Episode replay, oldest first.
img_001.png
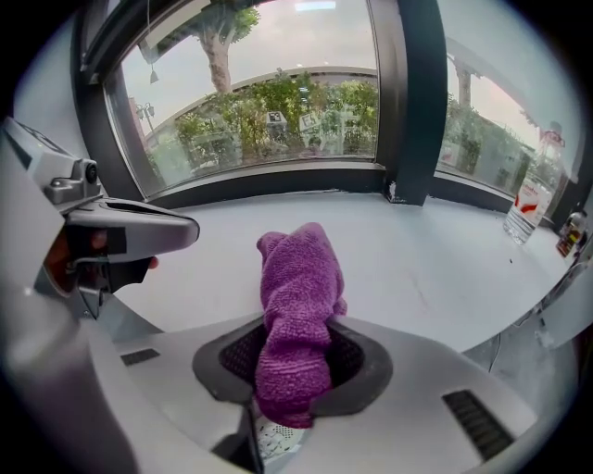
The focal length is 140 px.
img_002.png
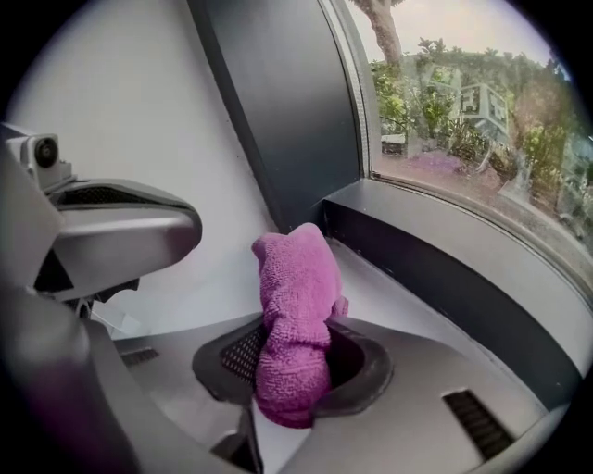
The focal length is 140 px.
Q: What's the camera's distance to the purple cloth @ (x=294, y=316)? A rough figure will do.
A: around 63 mm
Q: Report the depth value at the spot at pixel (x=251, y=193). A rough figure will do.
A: around 144 mm
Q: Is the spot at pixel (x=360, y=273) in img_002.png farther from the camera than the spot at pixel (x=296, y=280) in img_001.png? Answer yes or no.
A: yes
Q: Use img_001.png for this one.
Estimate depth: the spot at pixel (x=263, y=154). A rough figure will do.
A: around 325 mm
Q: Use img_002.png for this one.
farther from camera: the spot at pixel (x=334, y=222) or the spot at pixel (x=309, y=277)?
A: the spot at pixel (x=334, y=222)
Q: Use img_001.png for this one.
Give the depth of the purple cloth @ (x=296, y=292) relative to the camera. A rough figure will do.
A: around 75 mm
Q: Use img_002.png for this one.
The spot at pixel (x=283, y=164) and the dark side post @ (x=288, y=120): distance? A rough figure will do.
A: around 35 mm
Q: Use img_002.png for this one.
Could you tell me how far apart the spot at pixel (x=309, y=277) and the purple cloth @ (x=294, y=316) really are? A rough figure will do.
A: around 25 mm
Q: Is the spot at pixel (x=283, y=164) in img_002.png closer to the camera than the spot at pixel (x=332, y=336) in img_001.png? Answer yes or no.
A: no
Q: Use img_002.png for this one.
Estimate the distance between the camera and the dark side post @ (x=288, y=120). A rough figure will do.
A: around 89 mm
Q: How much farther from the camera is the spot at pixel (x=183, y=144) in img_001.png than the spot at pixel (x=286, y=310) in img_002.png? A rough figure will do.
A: 254 mm
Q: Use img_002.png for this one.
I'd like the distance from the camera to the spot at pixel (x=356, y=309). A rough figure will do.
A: around 103 mm
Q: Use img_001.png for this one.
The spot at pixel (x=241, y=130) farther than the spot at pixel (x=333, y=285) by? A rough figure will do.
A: around 201 mm
